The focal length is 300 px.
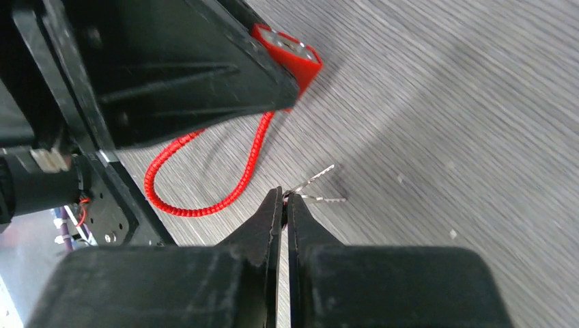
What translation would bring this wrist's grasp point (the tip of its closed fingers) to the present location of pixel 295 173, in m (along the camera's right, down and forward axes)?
(0.006, -0.011, 0.029)

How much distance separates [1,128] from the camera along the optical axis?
81 millimetres

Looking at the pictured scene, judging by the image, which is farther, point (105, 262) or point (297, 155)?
point (297, 155)

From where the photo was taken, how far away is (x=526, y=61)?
4.52 inches

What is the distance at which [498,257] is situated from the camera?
0.129 metres

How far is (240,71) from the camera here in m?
0.116

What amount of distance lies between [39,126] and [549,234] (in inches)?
7.35

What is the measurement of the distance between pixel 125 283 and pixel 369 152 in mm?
136

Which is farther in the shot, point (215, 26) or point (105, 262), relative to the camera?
point (215, 26)

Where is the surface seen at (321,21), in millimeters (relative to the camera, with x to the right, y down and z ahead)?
(16, -76, 157)

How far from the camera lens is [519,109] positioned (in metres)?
0.118

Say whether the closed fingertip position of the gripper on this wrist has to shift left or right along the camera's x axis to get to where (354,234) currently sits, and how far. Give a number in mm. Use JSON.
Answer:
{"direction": "right", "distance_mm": 38}

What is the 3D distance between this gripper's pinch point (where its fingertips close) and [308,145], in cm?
3.7

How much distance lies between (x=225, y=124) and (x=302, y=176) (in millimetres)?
68

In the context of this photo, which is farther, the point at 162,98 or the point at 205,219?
the point at 205,219

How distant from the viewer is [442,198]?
138 millimetres

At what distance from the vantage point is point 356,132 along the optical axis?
15.5 centimetres

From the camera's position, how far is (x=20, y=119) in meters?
0.082

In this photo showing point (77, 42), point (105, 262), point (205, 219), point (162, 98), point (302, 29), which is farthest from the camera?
point (205, 219)

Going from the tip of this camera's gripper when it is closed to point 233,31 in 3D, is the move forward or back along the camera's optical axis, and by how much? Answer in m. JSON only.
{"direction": "back", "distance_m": 0.045}

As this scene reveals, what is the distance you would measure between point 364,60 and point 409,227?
8.7cm

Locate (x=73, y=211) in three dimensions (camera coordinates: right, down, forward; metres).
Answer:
(-0.239, 0.051, 0.321)

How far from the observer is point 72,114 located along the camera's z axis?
9.3 cm

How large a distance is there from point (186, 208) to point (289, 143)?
0.114m

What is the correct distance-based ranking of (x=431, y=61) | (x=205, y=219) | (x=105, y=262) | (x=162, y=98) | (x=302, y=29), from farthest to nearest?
(x=205, y=219) → (x=302, y=29) → (x=431, y=61) → (x=162, y=98) → (x=105, y=262)

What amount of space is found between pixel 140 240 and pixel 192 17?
0.244 m

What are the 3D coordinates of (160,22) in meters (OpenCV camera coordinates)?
(-0.042, -0.045, 0.093)
